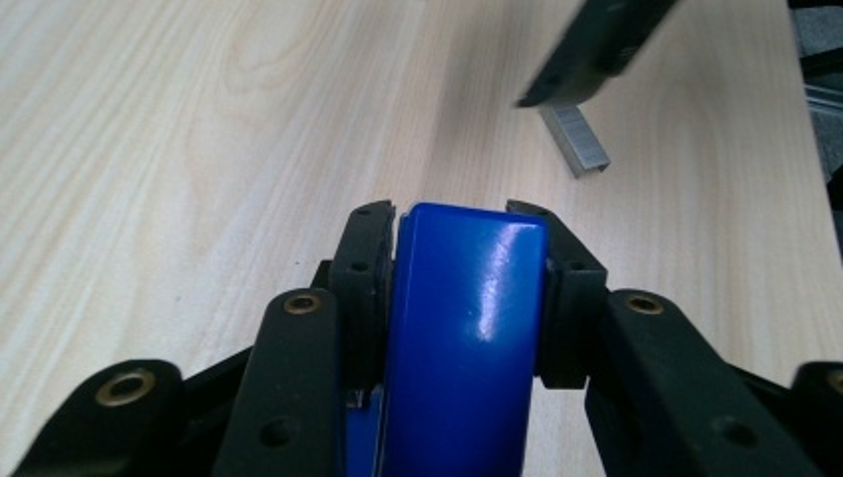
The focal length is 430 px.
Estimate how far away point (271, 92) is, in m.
0.184
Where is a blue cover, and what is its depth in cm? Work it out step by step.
Location: (470, 261)
Endpoints: (388, 337), (535, 351)
Span in pixels = sqrt((535 - 388)^2 + (351 - 337)^2) = 148 px
Actual span: about 2.5 cm
Depth = focal length * actual span / span in pixels = 430 * 2.5 / 148 = 7.3 cm
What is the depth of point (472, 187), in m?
0.171
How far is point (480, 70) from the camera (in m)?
0.197
